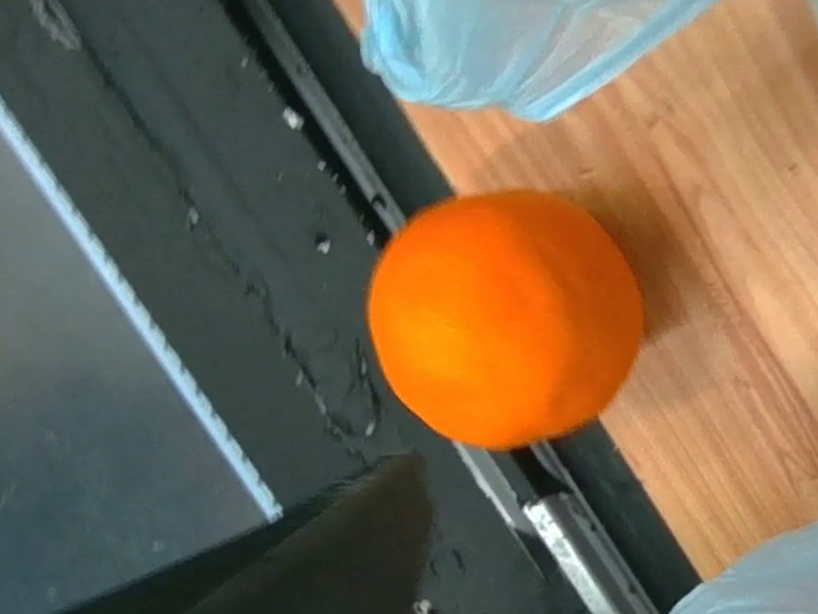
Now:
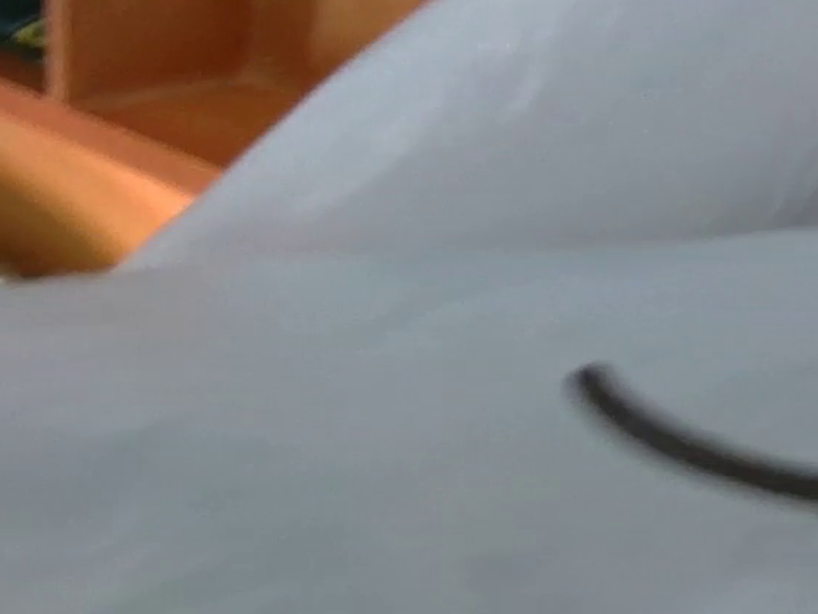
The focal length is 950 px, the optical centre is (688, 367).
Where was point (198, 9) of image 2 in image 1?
out of view
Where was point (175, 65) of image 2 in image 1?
out of view
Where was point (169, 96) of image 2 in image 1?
out of view
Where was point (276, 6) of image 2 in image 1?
out of view
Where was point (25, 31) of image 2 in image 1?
out of view
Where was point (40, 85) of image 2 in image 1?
out of view
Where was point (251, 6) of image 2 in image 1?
out of view
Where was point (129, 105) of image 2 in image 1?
out of view
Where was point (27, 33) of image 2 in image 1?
out of view
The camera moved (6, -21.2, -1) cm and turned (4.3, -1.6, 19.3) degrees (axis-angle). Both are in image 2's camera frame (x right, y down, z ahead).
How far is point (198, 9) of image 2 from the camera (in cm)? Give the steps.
Match in image 1: out of view, so can't triangulate
Estimated depth ~ 17.3 cm
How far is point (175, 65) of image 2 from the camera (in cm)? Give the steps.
Match in image 1: out of view, so can't triangulate
Estimated depth ~ 17.3 cm
